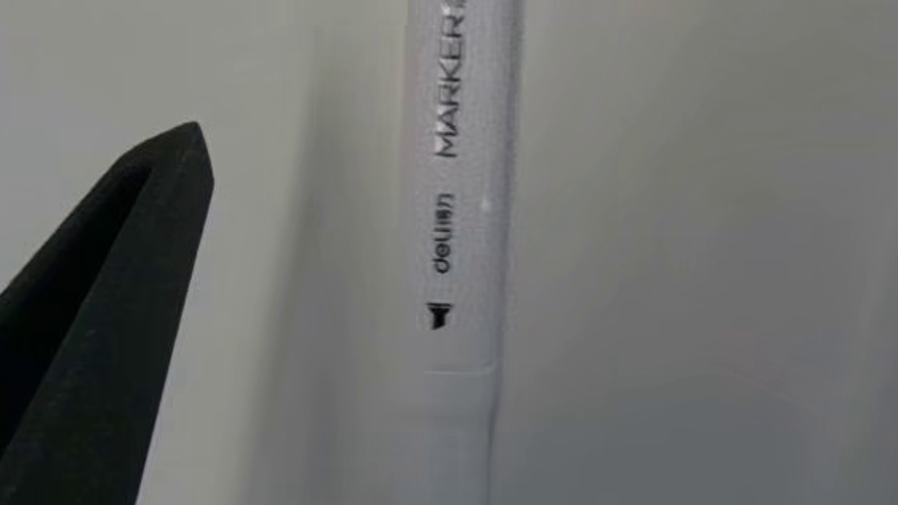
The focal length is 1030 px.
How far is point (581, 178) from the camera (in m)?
0.17
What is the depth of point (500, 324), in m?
0.17
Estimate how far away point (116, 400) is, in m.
0.09
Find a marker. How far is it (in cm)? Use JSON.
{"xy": [457, 143], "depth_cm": 15.4}
